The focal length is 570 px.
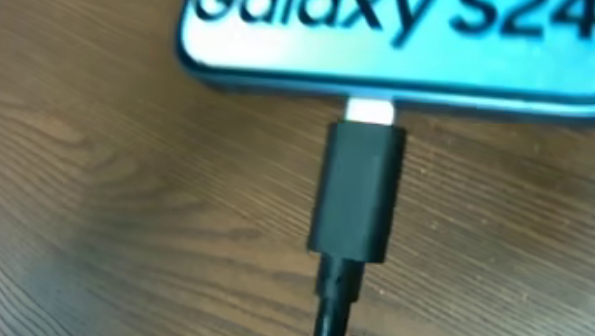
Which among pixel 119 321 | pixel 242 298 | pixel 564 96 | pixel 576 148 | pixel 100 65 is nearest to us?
pixel 564 96

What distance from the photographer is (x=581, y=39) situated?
0.231 feet

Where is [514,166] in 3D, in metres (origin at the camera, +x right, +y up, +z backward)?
(0.103, 0.001, -0.262)

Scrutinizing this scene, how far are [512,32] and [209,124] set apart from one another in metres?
0.309

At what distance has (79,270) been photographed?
0.394 meters

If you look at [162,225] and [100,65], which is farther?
[100,65]

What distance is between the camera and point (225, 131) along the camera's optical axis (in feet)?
1.189

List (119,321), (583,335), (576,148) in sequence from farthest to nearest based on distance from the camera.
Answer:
1. (119,321)
2. (576,148)
3. (583,335)

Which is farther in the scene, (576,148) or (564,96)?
(576,148)

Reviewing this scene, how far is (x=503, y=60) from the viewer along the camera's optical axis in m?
0.074

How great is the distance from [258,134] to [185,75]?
85 mm

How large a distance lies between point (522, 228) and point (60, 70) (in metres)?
0.388

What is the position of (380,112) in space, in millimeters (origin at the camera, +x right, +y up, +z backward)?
(12, 8, -84)

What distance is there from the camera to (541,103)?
0.071 meters

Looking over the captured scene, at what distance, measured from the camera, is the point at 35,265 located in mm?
420

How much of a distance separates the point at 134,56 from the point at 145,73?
0.022 meters

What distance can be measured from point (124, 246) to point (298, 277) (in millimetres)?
138

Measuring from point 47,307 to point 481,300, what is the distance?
29.9cm

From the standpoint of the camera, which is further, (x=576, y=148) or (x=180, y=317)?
(x=180, y=317)

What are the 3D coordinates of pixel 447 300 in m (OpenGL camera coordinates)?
(0.071, -0.062, -0.259)

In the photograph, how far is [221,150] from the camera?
0.359m

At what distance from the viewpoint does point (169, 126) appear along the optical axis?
0.390m

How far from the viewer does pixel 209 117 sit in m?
0.373
